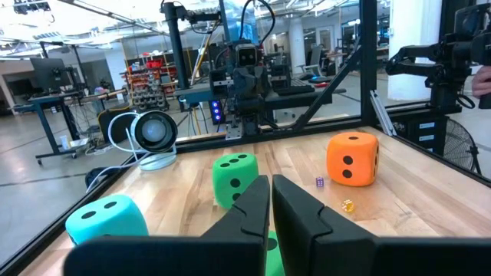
Cutting away the image from the top down, is the teal die @ (110, 217) gone before the green die @ (235, 171)?
No.

Which is nearer the right edge of the frame, the green die @ (235, 171) or the teal die @ (110, 217)?
The green die.

If this image were shown on a transparent display and viewed from its front, is the orange-red die @ (354, 146) to the left or right of the teal die @ (110, 217)?
Right.

If a gripper meant to grasp the rightmost of the green die @ (235, 171) or the orange-red die @ (354, 146) in the image slipped onto the other one, which did it end up grasping?
The green die.

After applying np.flipud to the image, which would appear lower, the orange-red die @ (354, 146) or the teal die @ (110, 217)?
The orange-red die.

